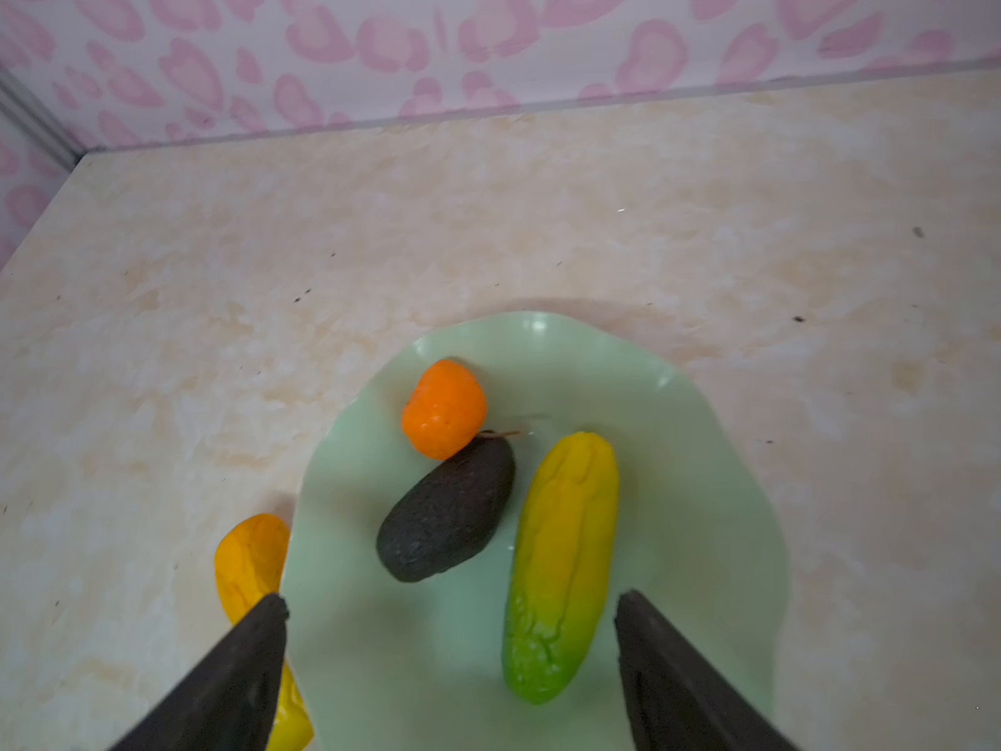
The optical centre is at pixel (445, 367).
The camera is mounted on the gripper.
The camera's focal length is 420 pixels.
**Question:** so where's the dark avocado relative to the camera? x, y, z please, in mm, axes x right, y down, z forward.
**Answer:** (-3, 71, 214)

